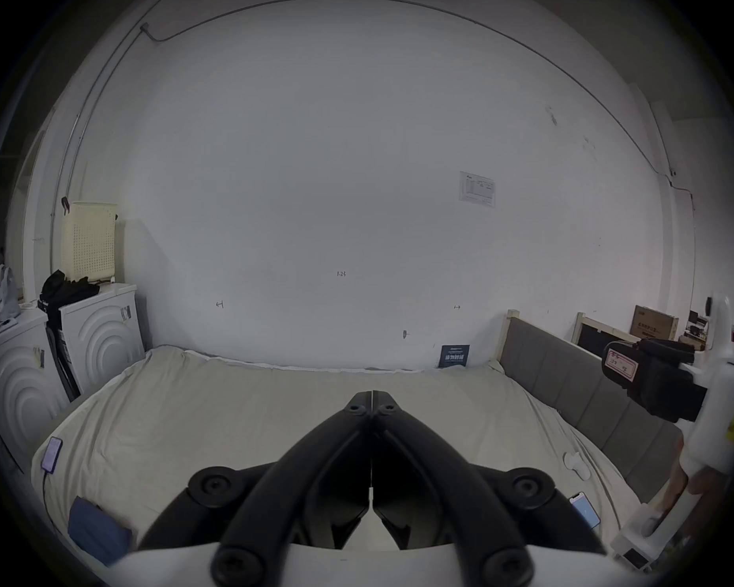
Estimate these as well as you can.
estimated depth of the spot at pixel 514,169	1.011 metres
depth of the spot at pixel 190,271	0.966 metres
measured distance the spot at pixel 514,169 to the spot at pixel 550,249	0.561 metres
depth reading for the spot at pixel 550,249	1.119 metres
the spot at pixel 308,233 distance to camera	0.990 metres
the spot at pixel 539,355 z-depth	0.803 metres
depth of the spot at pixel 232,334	1.043 metres
